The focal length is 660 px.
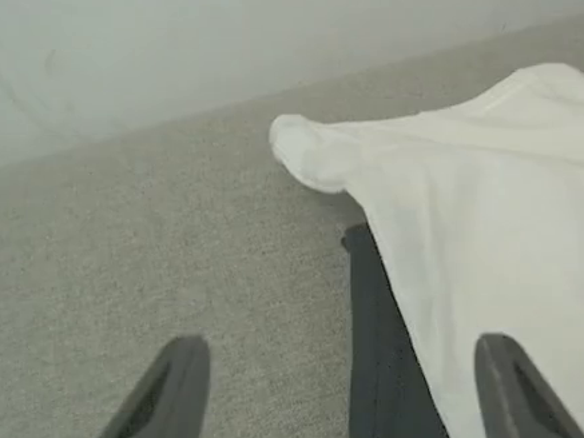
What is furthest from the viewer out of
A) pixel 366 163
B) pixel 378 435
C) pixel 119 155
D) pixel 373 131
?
pixel 119 155

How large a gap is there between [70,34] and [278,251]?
0.973ft

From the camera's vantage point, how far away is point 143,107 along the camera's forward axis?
525mm

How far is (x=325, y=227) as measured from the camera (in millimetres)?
266

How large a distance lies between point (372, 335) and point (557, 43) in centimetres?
24.0

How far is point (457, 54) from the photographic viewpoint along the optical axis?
0.370 m

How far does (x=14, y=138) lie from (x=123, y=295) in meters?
0.307

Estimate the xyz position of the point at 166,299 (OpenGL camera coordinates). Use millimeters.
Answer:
(-47, -31, -253)

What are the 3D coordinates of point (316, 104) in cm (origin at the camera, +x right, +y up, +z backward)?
(1.3, 6.1, -35.9)

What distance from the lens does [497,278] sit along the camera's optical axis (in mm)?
186

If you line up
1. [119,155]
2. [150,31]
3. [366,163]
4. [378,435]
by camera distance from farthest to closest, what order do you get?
[150,31] > [119,155] > [366,163] > [378,435]

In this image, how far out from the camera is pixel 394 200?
19.8cm

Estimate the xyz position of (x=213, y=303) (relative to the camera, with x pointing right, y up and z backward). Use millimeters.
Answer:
(-29, -32, -246)

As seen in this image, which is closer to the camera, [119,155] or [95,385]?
[95,385]

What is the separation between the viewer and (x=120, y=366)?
23.2 centimetres

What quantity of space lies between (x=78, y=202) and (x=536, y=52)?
0.249 m

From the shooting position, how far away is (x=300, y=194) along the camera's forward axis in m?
0.289

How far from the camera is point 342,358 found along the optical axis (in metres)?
0.213

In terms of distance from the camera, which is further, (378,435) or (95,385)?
(95,385)

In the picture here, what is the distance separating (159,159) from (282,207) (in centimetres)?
9.5

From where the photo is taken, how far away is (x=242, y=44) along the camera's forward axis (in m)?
0.511

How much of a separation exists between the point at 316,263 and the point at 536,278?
9.1cm
